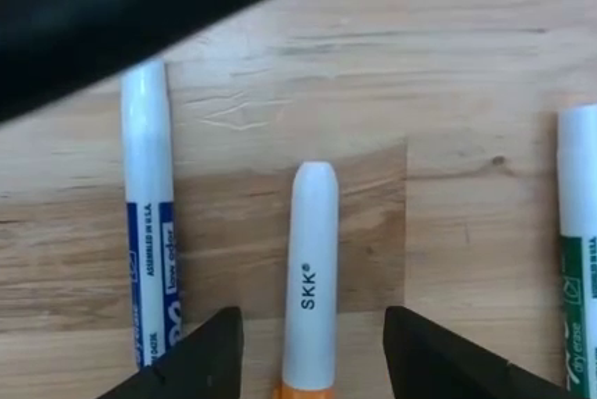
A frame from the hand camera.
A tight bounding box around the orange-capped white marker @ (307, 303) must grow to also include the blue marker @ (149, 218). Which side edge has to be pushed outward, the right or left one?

Left.

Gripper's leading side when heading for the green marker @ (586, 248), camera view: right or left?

Right.

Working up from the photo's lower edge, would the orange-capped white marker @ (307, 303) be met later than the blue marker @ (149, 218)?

No.

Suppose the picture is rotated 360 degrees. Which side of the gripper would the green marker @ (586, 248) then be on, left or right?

Right.

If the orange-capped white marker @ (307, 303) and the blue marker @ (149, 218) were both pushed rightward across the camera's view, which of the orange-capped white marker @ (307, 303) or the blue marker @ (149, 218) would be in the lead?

The orange-capped white marker.

